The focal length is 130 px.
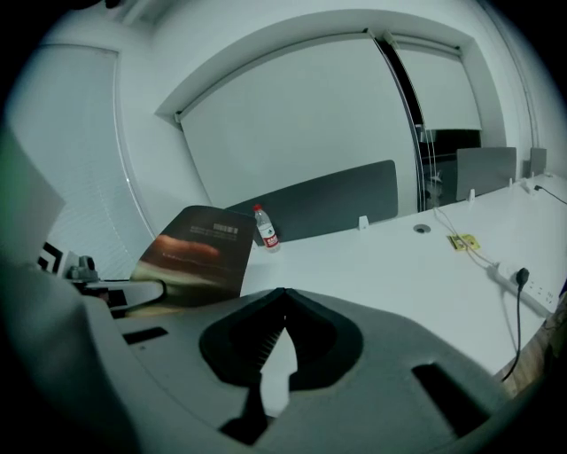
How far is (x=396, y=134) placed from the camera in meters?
0.465

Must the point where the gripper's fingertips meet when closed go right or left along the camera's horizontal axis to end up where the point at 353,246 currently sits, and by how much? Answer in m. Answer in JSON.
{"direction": "right", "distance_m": 0.256}

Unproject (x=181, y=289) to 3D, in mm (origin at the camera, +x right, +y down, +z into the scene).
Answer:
(-149, 95, 153)

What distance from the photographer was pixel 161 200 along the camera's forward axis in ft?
1.850

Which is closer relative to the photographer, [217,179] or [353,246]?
[353,246]

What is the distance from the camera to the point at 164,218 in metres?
0.566

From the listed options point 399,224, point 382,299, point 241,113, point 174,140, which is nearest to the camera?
point 382,299

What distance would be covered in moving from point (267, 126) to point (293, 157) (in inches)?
8.21

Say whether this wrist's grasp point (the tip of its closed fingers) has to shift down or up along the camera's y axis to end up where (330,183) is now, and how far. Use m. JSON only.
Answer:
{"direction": "up", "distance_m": 0.205}

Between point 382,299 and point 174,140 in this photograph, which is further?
point 174,140

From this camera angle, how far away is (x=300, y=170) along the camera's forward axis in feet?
2.138

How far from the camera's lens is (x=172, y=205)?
619 millimetres

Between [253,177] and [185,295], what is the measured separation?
0.671m

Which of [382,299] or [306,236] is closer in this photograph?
[382,299]

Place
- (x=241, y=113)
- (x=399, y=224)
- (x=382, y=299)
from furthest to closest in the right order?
(x=241, y=113)
(x=399, y=224)
(x=382, y=299)

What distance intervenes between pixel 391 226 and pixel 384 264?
216 millimetres

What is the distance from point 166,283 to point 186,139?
38.15 inches

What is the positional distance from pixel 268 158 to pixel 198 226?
1.898ft

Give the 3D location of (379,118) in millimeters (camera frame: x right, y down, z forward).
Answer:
(452, -503, 455)

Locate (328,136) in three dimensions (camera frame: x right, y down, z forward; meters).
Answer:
(0.207, -0.417, 0.552)

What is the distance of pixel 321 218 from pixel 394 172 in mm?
342

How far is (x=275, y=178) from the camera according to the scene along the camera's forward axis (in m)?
0.695

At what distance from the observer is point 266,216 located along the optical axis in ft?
1.815

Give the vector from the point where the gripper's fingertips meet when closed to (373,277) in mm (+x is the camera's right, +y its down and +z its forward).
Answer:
(249, 92, 205)

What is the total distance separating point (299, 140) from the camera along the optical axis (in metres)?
0.589

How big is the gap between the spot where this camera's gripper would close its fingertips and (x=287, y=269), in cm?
38.3

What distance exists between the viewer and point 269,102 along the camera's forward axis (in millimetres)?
527
